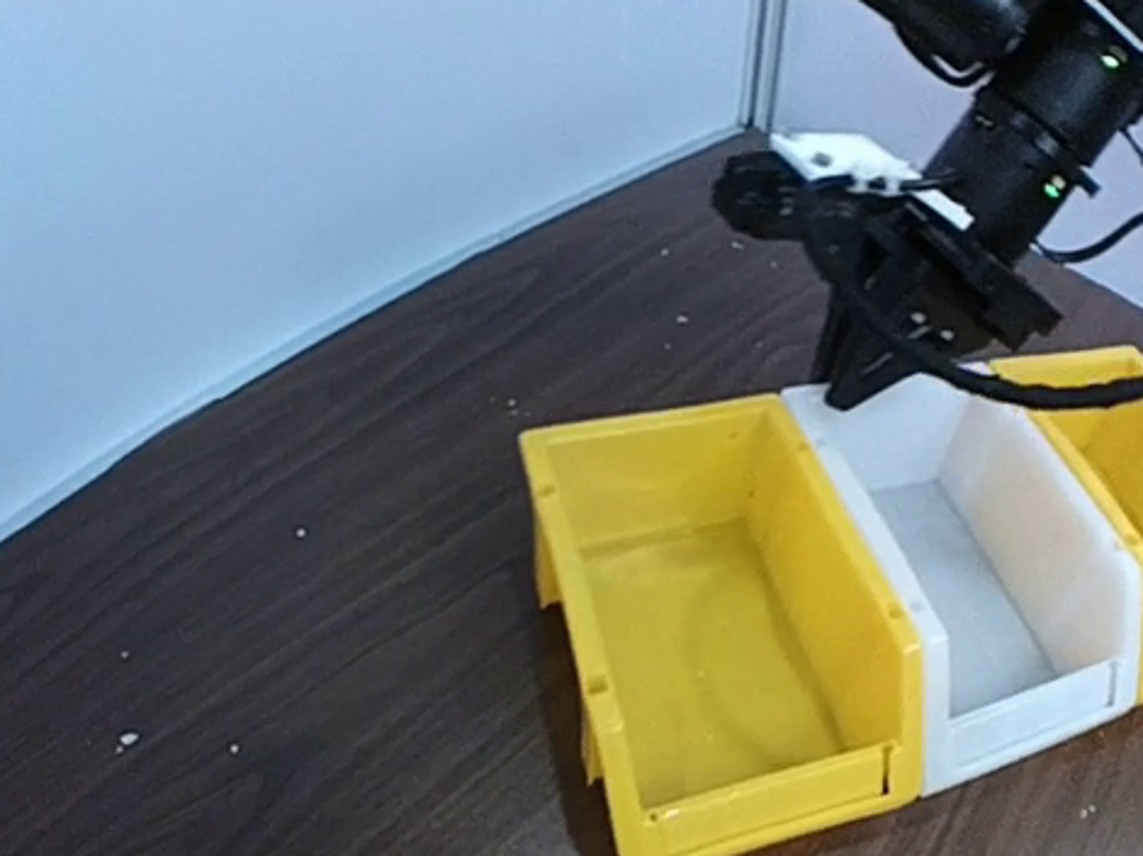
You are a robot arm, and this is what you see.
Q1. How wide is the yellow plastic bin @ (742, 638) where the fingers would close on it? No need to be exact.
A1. 12 cm.

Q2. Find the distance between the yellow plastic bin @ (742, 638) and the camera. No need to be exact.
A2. 37 cm.

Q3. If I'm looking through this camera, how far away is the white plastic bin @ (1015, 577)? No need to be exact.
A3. 36 cm.

